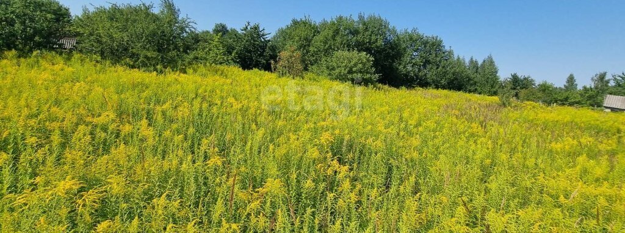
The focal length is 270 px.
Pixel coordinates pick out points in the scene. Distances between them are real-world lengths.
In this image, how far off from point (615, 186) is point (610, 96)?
4937 cm

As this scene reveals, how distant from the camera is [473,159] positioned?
3668mm

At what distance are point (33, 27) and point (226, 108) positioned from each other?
7.58 m

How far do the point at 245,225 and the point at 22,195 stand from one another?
4.37 feet

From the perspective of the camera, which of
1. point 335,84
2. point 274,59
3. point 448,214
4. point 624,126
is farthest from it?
point 274,59

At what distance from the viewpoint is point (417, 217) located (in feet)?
6.97

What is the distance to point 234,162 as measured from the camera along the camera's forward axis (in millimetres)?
2613

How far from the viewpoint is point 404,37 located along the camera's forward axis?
135 feet

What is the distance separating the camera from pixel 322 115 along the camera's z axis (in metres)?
5.57

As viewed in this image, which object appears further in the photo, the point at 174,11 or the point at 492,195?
the point at 174,11

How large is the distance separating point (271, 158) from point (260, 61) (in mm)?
26053

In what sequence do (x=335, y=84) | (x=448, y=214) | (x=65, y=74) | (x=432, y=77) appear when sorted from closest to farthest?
(x=448, y=214) < (x=65, y=74) < (x=335, y=84) < (x=432, y=77)

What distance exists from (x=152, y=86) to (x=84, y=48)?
17.4ft

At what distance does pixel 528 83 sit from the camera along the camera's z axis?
43438 millimetres

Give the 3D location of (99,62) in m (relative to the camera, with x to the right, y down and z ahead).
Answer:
(-6.25, -1.60, 8.03)

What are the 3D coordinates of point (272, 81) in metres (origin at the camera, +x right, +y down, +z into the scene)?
(-1.45, -1.28, 9.89)

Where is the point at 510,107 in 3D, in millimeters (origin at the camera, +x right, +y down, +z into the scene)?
(8623, -372, 11898)

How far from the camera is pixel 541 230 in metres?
2.04

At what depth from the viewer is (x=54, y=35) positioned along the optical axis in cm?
902

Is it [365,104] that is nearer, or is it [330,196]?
[330,196]

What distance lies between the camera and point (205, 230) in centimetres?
186

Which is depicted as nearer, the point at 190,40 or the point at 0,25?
the point at 0,25

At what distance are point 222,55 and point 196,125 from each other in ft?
64.8
